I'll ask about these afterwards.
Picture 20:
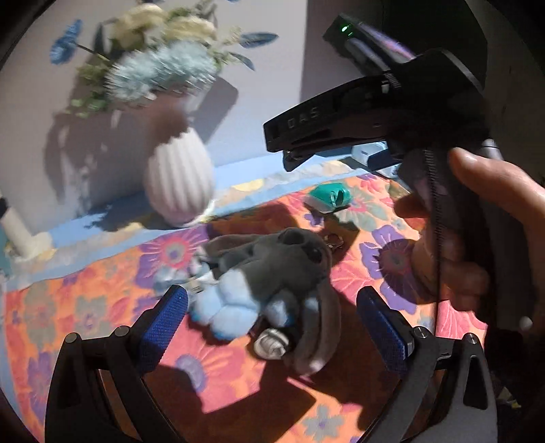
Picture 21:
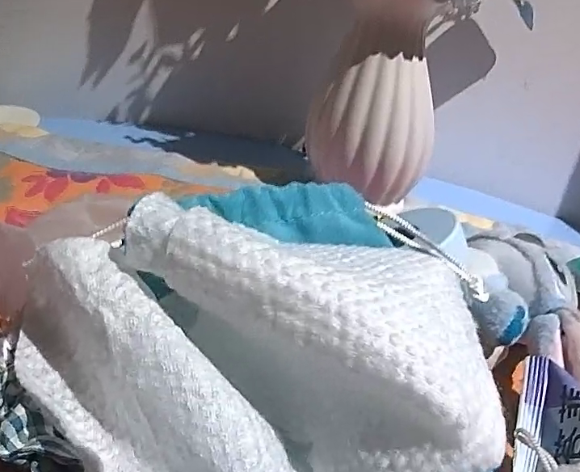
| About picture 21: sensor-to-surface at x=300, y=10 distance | 42.2 cm |
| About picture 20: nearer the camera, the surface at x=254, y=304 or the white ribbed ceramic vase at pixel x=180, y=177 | The surface at x=254, y=304 |
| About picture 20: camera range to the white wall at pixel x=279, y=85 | 31.2 cm |
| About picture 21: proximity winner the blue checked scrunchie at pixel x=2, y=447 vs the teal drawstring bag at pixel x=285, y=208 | The blue checked scrunchie |
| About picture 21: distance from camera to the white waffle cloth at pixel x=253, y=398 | 10.9 cm |
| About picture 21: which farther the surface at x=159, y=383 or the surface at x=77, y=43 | The surface at x=77, y=43 |
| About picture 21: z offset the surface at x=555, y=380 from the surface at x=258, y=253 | 5.4 cm |
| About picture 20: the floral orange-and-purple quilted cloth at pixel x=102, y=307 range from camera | 16.6 cm |
